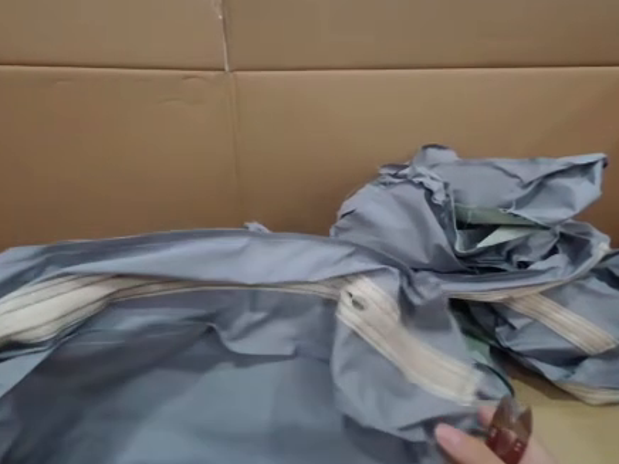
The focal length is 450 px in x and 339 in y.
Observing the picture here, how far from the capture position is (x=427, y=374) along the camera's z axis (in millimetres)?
299

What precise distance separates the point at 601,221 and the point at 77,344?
29.84 inches

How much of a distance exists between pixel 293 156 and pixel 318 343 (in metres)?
0.501

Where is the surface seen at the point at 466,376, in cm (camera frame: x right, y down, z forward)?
(10.3, 12.4, 30.9)

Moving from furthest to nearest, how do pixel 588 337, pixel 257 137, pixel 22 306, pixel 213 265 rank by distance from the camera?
1. pixel 257 137
2. pixel 588 337
3. pixel 213 265
4. pixel 22 306

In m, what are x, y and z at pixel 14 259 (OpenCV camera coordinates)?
(-0.131, 0.015, 0.207)

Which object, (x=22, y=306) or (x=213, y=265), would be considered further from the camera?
(x=213, y=265)

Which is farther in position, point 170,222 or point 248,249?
point 170,222

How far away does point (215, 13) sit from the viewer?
593 mm

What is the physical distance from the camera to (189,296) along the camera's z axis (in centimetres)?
26.6

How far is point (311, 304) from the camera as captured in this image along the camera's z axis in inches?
11.26

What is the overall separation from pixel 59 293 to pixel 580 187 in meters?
0.433

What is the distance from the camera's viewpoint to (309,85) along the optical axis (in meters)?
0.647

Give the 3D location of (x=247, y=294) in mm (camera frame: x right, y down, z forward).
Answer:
(-36, 47, 274)

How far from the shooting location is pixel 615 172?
0.678 m

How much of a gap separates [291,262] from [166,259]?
6.9 centimetres

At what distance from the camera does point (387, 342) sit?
278 mm

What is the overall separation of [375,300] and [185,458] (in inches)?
6.16

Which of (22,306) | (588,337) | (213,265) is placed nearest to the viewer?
(22,306)

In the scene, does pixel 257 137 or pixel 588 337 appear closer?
pixel 588 337

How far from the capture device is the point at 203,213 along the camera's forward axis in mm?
774

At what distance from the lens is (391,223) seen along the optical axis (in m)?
0.484

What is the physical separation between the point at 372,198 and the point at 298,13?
0.398 m
